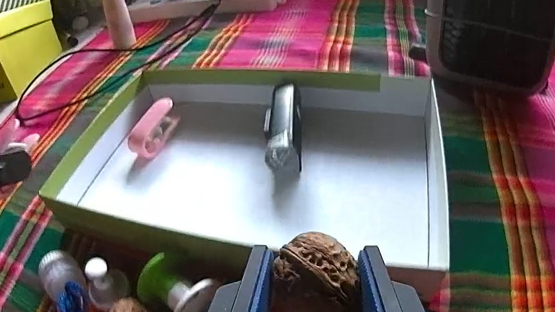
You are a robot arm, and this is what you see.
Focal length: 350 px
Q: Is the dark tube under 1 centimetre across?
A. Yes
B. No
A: B. No
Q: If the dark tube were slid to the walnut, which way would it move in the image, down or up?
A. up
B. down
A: B. down
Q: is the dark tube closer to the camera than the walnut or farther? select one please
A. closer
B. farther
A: B. farther
